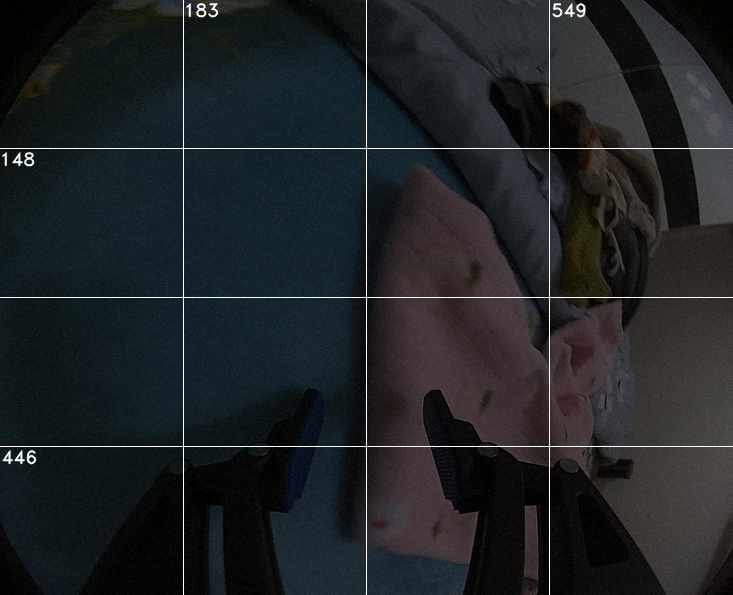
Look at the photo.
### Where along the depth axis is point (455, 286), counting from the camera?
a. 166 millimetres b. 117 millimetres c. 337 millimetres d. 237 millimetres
a.

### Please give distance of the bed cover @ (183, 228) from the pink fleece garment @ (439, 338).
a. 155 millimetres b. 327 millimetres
a.

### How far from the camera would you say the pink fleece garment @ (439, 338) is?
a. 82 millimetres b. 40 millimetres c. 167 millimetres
c.

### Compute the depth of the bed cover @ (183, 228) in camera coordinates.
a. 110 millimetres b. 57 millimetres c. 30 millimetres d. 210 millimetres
a.

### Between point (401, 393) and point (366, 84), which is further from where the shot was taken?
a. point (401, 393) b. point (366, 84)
b.

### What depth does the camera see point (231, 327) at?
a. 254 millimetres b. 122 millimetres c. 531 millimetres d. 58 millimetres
b.

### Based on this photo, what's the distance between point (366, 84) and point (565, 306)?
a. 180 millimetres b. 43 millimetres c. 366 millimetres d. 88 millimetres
c.

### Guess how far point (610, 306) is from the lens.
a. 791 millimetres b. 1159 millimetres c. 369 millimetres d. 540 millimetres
c.

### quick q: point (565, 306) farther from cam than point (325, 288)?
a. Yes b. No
a.

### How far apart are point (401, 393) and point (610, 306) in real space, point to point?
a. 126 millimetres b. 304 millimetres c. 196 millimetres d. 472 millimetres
d.

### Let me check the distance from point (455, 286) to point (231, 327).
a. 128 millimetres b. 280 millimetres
a.

